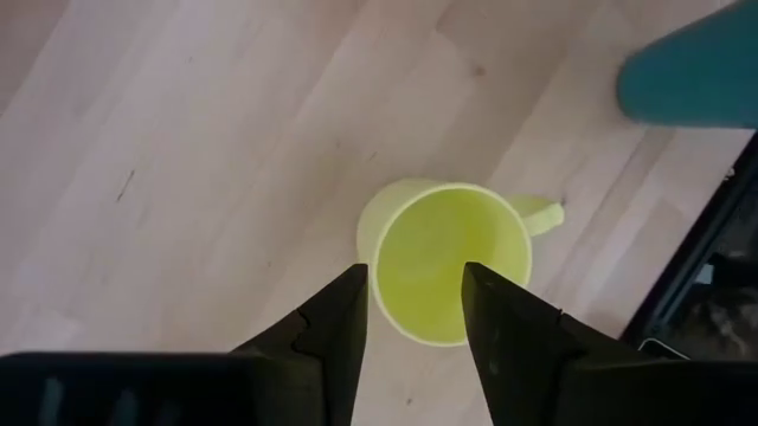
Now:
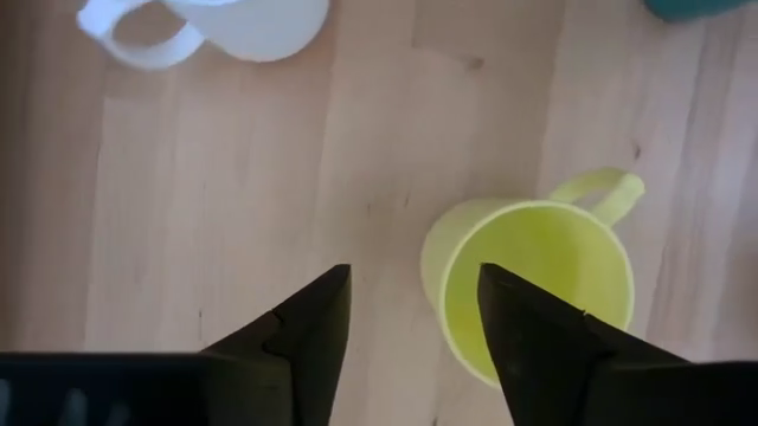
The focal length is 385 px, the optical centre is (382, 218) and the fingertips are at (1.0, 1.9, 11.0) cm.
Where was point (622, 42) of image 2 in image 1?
[589, 114]
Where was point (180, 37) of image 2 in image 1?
out of view
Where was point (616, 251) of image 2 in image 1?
[525, 253]
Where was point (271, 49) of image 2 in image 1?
out of view
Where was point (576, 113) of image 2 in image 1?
[534, 149]
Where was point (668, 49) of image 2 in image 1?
[614, 137]
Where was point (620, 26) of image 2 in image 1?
[592, 101]
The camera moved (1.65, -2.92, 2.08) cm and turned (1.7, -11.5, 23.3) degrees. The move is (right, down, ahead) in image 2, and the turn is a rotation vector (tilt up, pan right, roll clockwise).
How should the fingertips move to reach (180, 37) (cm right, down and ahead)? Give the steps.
Same point in image 1: out of view, so can't triangulate
Estimated depth ~ 22.4 cm
Right of the camera ~ -11.9 cm
Down from the camera ~ -10.7 cm
From the fingertips = (right, down, depth) - fingertips = (-11.9, -10.7, 22.4) - (1.0, 1.9, 11.0) = (-12.9, -12.6, 11.4) cm
Is that point where the fingertips would close? no
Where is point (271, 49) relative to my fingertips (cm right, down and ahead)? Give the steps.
Same point in image 1: out of view, so can't triangulate
Estimated depth ~ 19.1 cm
Right of the camera = (x - centre x) * depth / focal length = (271 - 382) * 19.1 / 385 = -5.5 cm
Down from the camera = (y - centre y) * depth / focal length = (49 - 218) * 19.1 / 385 = -8.4 cm
From the fingertips = (right, down, depth) - fingertips = (-5.5, -8.4, 19.1) - (1.0, 1.9, 11.0) = (-6.5, -10.3, 8.1) cm
Is that point where the fingertips would close? no
